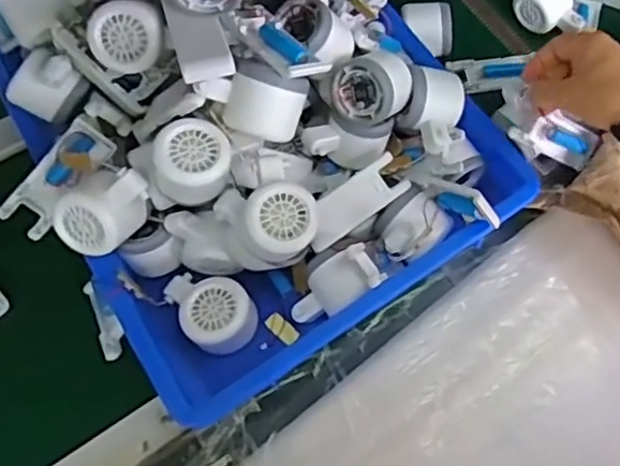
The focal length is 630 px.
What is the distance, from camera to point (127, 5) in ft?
1.736

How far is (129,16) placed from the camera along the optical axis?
1.736 feet

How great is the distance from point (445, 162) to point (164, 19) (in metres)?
0.266

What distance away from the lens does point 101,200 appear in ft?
1.767

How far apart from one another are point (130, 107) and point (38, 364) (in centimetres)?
34.6

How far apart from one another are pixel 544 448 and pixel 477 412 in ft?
0.218

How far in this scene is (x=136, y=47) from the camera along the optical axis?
0.536 metres

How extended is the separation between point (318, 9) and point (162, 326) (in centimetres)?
30.0

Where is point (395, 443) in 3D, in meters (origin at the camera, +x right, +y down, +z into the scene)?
(0.078, 0.183, 0.569)

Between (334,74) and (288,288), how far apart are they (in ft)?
0.664

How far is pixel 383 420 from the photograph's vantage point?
1.881 feet

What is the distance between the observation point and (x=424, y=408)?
1.889 feet

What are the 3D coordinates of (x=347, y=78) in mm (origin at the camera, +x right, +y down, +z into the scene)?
(33, -133, 539)

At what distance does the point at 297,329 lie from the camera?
0.594m

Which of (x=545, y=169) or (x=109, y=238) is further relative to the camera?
(x=545, y=169)

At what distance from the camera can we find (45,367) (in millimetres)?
792

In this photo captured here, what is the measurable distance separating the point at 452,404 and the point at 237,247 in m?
0.238

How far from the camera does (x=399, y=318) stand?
0.595 m

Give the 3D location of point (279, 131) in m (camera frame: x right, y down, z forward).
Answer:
(-0.022, -0.082, 0.514)
